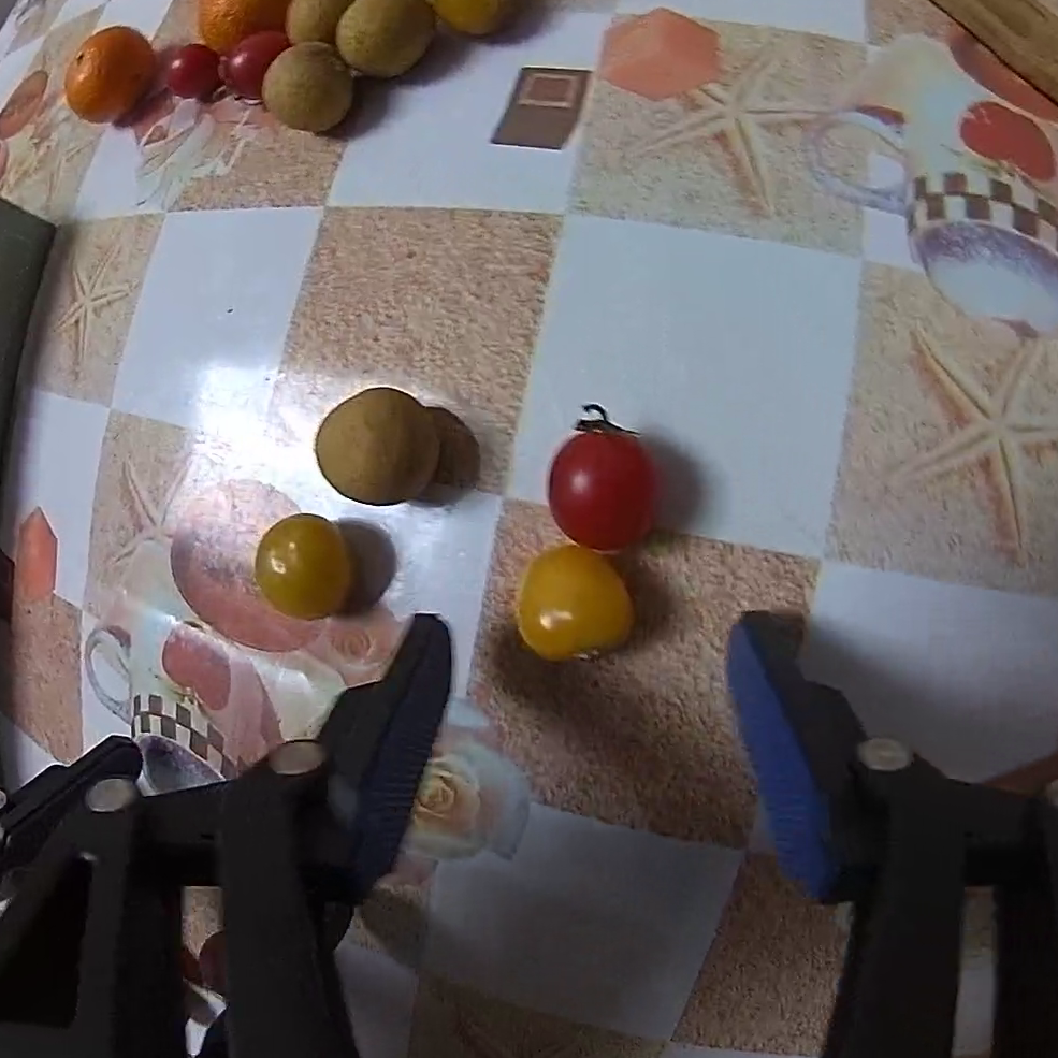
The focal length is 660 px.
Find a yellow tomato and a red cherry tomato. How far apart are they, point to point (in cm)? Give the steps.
Yellow tomato: at (577, 610), depth ≈ 11.6 cm
Red cherry tomato: at (600, 474), depth ≈ 11.5 cm
Difference in the image plane ≈ 2.5 cm
Depth difference = 11.6 - 11.5 = 0.1 cm
Total distance = sqrt(difference in the image plane^2 + depth difference^2) = sqrt(2.5^2 + 0.1^2) = 2.5 cm
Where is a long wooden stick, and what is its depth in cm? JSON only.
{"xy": [1035, 43], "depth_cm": 11.4}
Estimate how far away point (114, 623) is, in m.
0.156
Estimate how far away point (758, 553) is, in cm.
12.7
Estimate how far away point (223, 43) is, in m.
0.151
